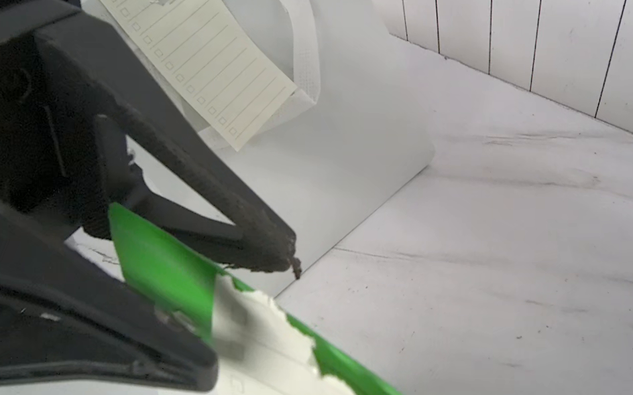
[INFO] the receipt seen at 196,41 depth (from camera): 13.6 in.
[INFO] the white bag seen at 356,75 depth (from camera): 15.9 in.
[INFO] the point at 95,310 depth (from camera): 3.9 in.
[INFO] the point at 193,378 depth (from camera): 4.2 in.
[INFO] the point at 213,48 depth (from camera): 13.8 in.
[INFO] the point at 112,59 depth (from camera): 5.2 in.
